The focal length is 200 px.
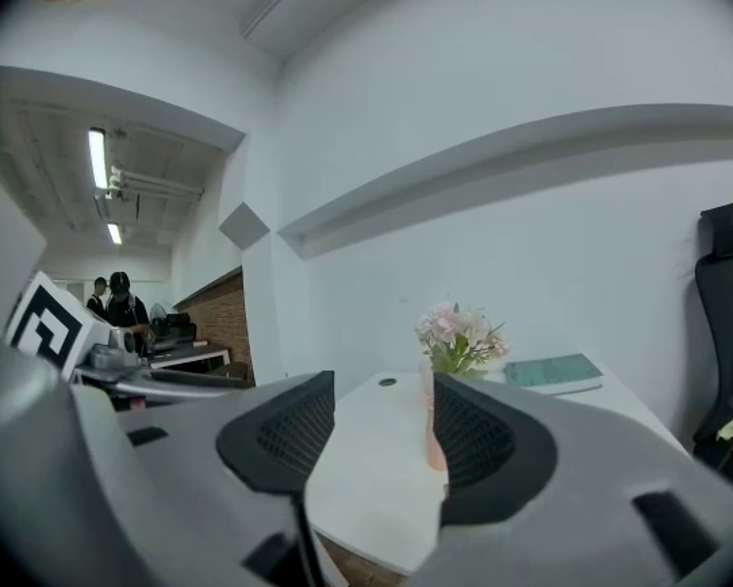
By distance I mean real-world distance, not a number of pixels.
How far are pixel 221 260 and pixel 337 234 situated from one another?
1.423m

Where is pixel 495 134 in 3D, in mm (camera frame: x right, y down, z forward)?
(378, -464, 430)

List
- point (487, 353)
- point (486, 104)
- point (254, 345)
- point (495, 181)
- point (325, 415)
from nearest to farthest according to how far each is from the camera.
point (325, 415) < point (487, 353) < point (486, 104) < point (495, 181) < point (254, 345)

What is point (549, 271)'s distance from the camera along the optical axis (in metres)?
0.493

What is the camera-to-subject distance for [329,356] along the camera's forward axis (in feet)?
3.441

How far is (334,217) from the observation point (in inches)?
37.78

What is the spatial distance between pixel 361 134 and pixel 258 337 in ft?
3.824

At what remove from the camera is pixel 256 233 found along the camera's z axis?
3.490ft

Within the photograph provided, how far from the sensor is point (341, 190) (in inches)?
29.68

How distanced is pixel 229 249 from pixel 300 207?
3.627 ft

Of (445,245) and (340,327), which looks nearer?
(445,245)

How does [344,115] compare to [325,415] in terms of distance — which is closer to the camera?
[325,415]

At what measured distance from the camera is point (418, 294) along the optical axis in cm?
75.8

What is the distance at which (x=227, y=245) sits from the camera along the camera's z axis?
1593 millimetres

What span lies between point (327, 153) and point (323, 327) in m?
0.853

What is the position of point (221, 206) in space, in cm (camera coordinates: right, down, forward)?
(-96.0, -54.8, 111.7)

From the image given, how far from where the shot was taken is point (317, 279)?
1077 mm

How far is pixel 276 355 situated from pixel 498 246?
1103 mm

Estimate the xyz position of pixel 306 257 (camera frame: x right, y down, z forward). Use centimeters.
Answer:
(-34.3, -20.0, 112.8)

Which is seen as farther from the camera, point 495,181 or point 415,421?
point 495,181

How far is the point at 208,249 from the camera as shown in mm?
1983

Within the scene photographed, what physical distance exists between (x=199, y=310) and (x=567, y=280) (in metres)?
3.903

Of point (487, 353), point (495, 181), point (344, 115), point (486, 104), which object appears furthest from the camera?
point (344, 115)
